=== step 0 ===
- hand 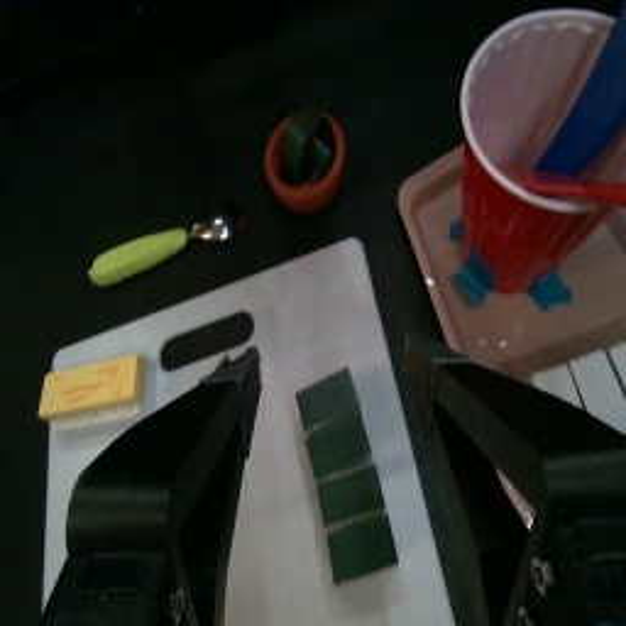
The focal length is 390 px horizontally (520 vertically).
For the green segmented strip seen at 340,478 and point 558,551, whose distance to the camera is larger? The green segmented strip seen at 340,478.
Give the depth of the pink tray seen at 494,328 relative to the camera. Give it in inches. 10.6 inches.
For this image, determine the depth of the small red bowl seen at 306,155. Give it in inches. 12.1 inches.
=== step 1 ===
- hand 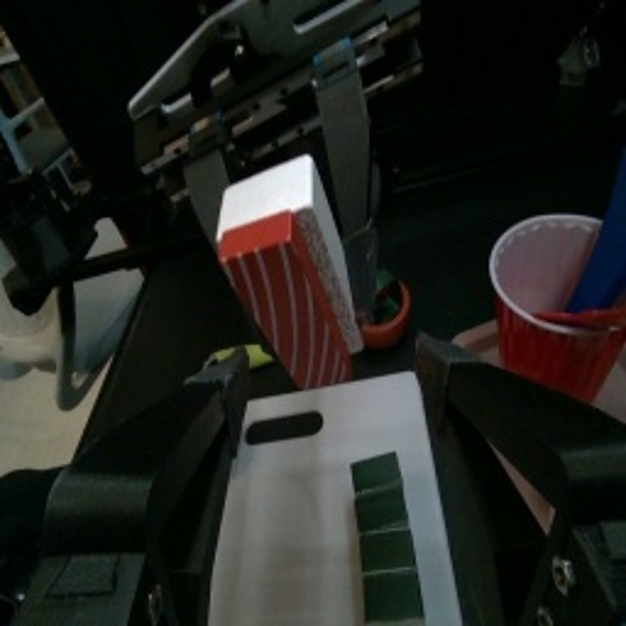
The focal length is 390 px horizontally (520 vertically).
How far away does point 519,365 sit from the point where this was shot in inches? 11.2 inches.
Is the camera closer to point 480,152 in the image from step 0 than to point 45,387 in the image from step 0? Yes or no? Yes.
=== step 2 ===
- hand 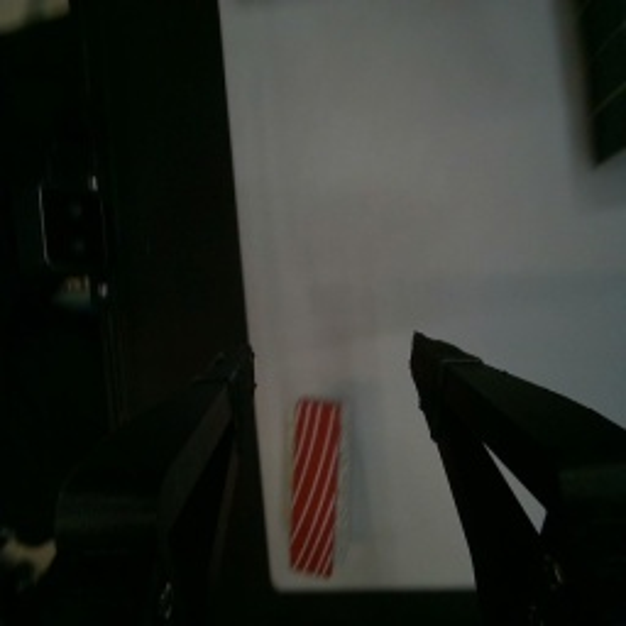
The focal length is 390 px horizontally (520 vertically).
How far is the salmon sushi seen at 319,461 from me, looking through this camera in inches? 8.5 inches.
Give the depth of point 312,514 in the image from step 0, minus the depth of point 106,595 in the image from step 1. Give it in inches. 7.5 inches.
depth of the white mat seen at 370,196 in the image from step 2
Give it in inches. 9.2 inches.
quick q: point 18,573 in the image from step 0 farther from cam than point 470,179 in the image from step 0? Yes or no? Yes.
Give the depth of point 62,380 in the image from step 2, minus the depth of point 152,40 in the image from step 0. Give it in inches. -5.9 inches.
